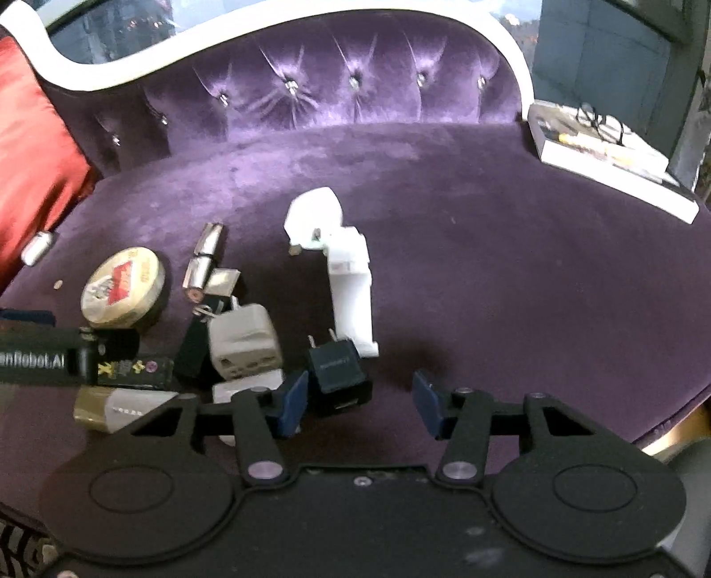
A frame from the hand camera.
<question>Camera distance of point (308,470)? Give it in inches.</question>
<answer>2.2 inches.</answer>
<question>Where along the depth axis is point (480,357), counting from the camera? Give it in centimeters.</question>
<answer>18.9 centimeters.</answer>
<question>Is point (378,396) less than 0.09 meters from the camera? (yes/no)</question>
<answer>No.</answer>
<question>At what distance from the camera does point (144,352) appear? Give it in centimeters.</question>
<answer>18.6 centimeters.</answer>
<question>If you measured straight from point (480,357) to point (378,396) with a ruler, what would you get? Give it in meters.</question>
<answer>0.065 meters.</answer>
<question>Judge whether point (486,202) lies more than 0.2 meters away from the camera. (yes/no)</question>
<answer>Yes.</answer>
